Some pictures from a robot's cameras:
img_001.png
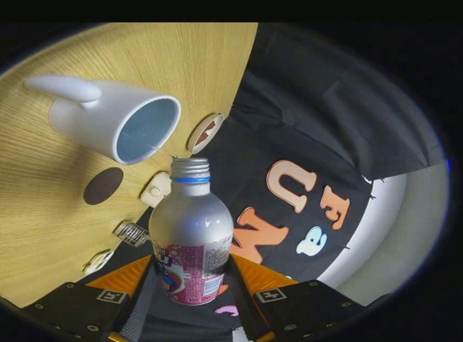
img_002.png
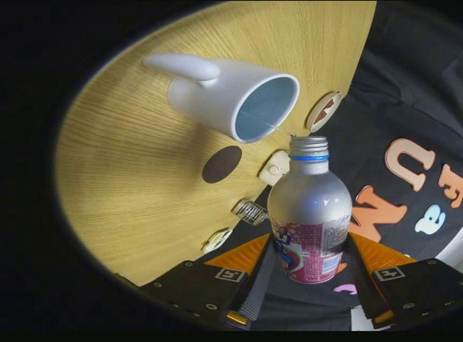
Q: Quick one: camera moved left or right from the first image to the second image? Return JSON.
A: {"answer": "left"}
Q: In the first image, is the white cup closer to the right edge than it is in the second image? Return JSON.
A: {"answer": "no"}
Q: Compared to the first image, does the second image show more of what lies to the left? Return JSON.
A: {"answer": "yes"}
